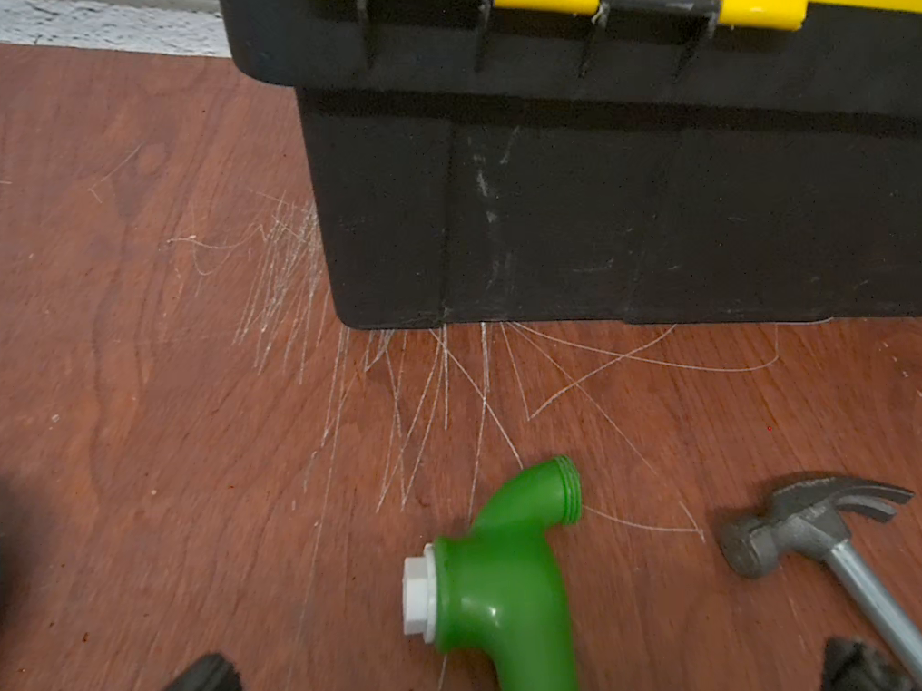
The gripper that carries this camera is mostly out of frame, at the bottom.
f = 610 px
[INFO] lateral correction for the hammer at column 801, row 524: Right.
[INFO] depth reading for the green hose fitting at column 487, row 600: 15 cm.
[INFO] the green hose fitting at column 487, row 600 lateral side vs the fingertips: Left.
[INFO] distance from camera to the hammer at column 801, row 524: 18 cm.
